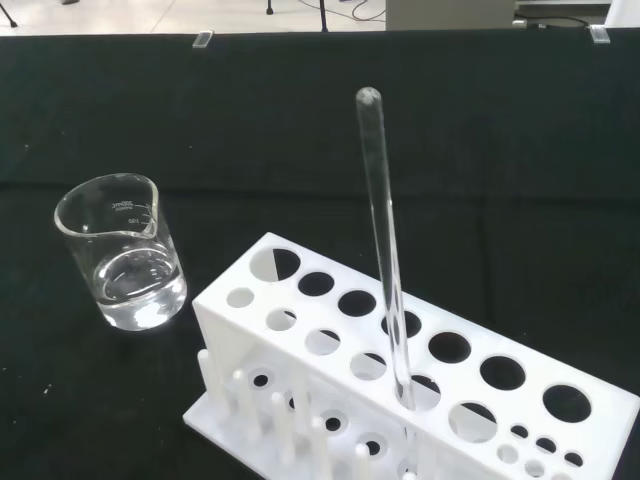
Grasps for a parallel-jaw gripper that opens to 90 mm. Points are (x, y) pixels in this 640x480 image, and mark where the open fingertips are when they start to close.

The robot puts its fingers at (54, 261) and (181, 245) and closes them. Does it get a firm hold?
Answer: Yes

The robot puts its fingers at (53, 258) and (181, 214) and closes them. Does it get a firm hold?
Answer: Yes

